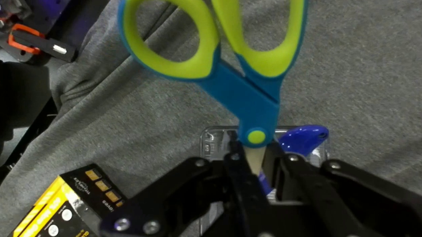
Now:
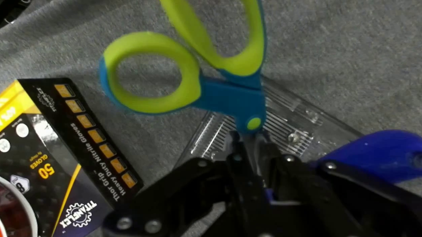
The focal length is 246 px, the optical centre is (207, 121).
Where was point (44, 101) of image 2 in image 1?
[80, 187]
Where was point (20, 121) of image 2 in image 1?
[64, 207]
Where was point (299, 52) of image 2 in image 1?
hidden
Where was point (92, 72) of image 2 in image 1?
[113, 152]
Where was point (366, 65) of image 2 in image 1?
[325, 105]
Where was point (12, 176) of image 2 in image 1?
out of view
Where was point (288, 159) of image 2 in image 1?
on the gripper
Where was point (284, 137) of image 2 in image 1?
hidden
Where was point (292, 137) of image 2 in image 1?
hidden
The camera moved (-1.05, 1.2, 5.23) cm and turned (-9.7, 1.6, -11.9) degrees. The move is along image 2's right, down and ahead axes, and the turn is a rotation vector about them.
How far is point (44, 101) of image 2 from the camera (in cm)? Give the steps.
Match in image 1: (80, 187)
Lens distortion: small
With the camera's turn undone = (80, 187) rotated by (9.7, -1.6, 11.9) degrees = (67, 117)
Disparity in x = 67 - 44 = 23 px
Pixels from centre = 67 - 207 = -140 px
Depth = (focal length * move right - pixels from centre * move ahead) / disparity = (246 * (-1.05) - (-140) * 5.23) / 23 = (-258.3 - (-732.2)) / 23 = 473.9 / 23 = 20.6 cm
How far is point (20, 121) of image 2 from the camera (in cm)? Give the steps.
Match in image 1: (64, 207)
Lens distortion: small
With the camera's turn undone = (64, 207) rotated by (9.7, -1.6, 11.9) degrees = (49, 133)
Disparity in x = 49 - 20 = 29 px
Pixels from centre = 49 - 207 = -158 px
Depth = (focal length * move right - pixels from centre * move ahead) / disparity = (246 * (-1.05) - (-158) * 5.23) / 29 = (-258.3 - (-826.34)) / 29 = 568.04 / 29 = 19.6 cm
